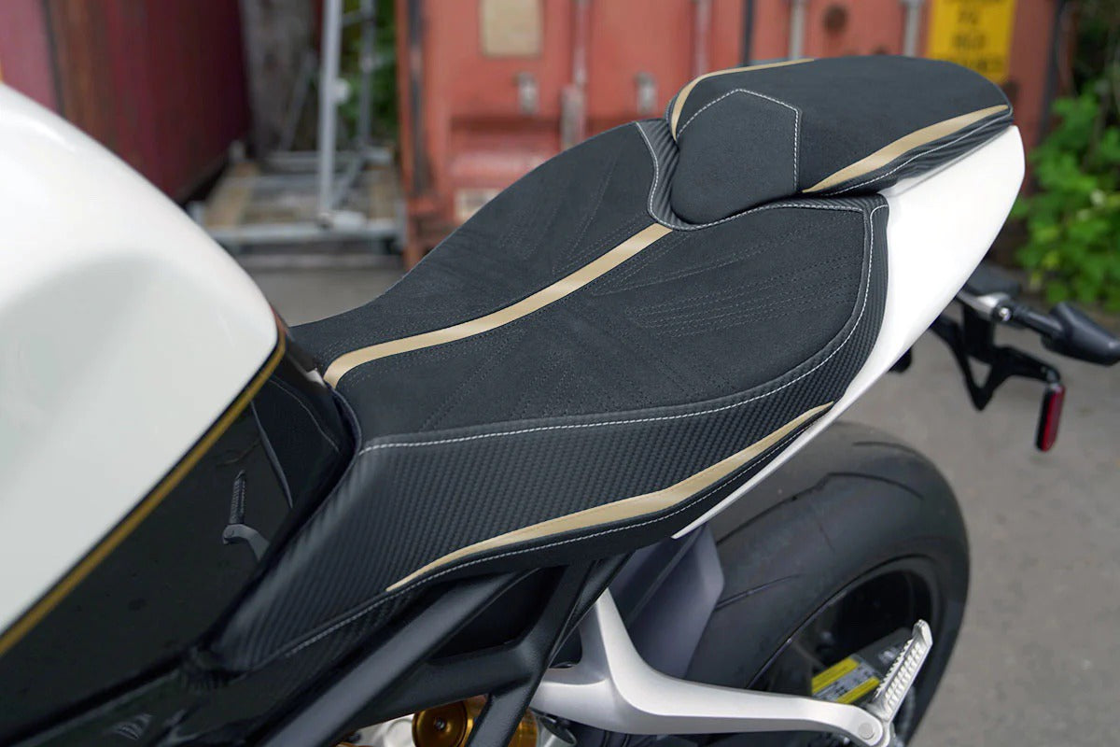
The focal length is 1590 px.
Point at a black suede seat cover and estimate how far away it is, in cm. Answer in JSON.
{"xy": [569, 386], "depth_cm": 108.5}
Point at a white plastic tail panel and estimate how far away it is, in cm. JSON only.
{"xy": [923, 261], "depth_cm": 119.6}
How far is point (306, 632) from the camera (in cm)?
99.9
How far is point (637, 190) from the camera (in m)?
1.287
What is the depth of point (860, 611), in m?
1.501
